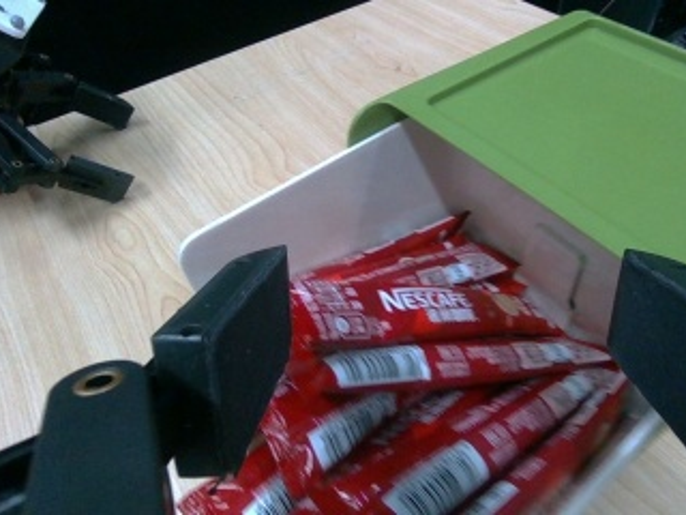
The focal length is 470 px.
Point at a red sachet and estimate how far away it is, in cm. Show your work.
Pixel: (483, 361)
Edges: (447, 344), (450, 387)
Span in pixels = sqrt((450 - 447)^2 + (387 - 344)^2) = 43 px
Physical span: about 1.4 cm
Distance from the camera = focal length * physical span / span in pixels = 470 * 1.4 / 43 = 15.3 cm
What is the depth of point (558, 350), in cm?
18.8
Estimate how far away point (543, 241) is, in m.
0.21
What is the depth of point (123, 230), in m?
0.32
